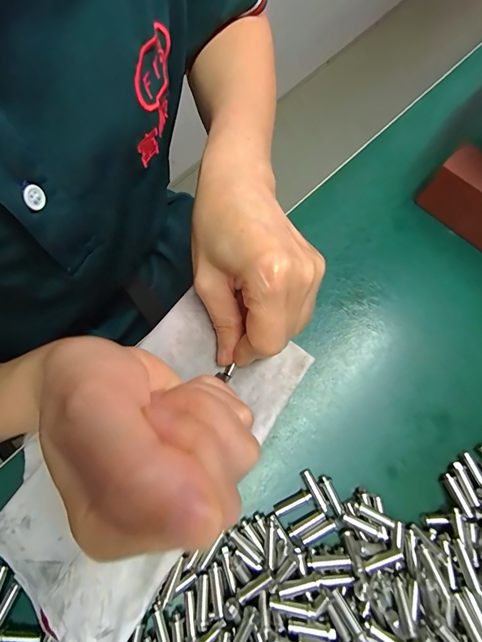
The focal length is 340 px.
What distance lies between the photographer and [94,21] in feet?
0.445

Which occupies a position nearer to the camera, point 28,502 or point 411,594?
point 411,594

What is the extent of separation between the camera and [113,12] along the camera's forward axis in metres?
0.140

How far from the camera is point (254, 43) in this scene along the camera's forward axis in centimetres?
26.0

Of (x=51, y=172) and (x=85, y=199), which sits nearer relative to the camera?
(x=51, y=172)

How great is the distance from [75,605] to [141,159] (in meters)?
0.228

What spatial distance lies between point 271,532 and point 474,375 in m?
0.154

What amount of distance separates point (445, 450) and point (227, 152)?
0.690 feet

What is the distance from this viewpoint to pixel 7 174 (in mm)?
135

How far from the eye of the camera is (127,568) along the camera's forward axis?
0.167 meters

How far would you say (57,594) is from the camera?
0.158 metres

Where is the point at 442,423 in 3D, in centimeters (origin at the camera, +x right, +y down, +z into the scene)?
(11.9, 6.1, 20.1)

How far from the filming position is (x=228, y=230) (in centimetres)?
16.7

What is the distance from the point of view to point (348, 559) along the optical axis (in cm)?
16.3

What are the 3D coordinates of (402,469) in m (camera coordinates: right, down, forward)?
(0.091, 0.084, 0.190)

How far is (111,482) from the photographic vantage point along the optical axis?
0.079 metres

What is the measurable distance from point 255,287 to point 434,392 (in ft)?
0.455

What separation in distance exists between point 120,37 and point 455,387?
25.5cm

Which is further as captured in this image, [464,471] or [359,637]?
[464,471]

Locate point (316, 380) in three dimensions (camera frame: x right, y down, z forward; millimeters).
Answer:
(46, 36, 204)

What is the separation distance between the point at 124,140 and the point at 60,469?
0.156m
